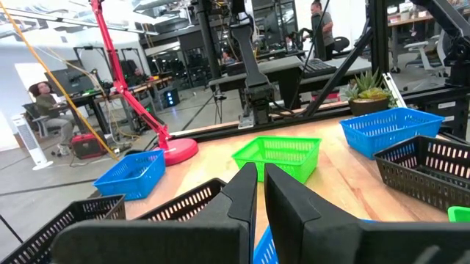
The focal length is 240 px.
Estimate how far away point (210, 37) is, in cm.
113.0
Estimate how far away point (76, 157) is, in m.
3.72
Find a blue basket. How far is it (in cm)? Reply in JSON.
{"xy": [371, 138], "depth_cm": 43.9}
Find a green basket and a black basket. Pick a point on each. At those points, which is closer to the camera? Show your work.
Green basket: pixel (289, 151), depth ≈ 51.2 cm
Black basket: pixel (423, 165), depth ≈ 39.7 cm
Comparison: 39.7 < 51.2
Closer: black basket
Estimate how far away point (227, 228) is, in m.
0.04
